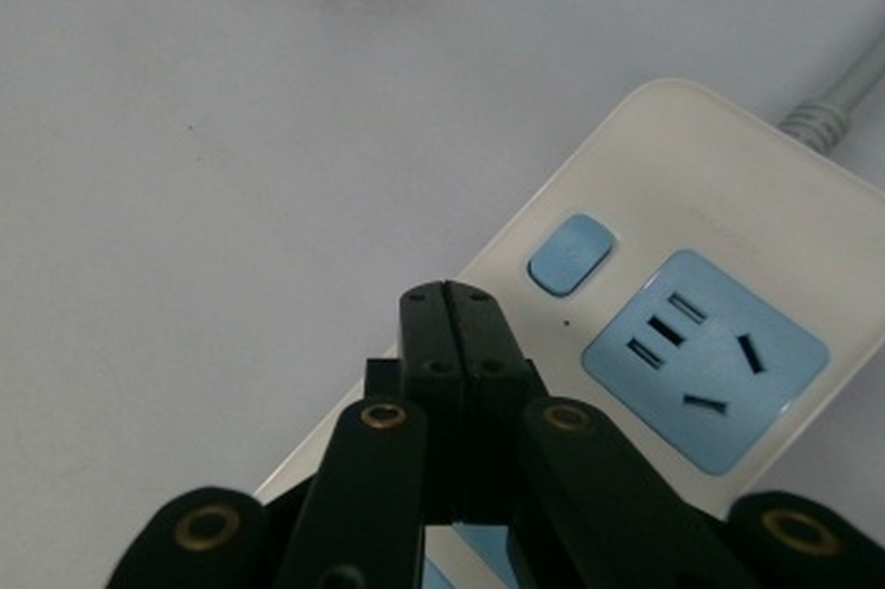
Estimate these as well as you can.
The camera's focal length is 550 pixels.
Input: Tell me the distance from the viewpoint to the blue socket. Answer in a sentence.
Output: It's roughly 4.3 inches from the lens.
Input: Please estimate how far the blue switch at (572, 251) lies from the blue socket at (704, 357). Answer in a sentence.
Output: It's about 1.3 inches.
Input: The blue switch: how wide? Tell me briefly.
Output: About 0.5 inches across.
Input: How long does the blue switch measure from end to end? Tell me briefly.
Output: 0.8 inches end to end.
